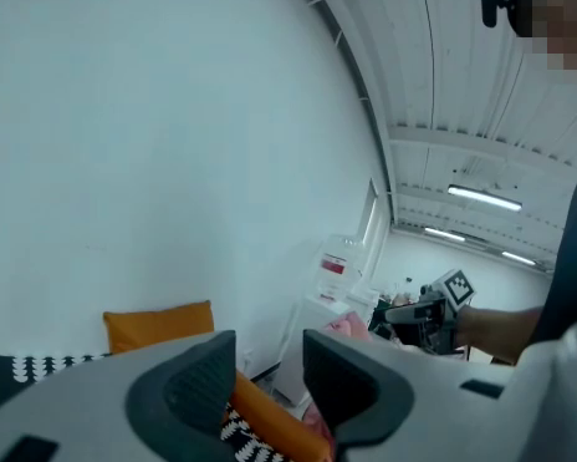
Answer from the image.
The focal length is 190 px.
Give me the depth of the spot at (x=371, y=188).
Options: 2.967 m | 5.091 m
2.967 m

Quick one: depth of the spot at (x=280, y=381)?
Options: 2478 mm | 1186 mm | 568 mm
1186 mm

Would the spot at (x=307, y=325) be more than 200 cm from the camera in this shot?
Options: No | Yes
No

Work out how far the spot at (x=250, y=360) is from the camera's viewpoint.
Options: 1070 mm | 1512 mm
1070 mm

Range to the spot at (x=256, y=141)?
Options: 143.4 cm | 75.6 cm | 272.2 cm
75.6 cm

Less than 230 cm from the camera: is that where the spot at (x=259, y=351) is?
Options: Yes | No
Yes

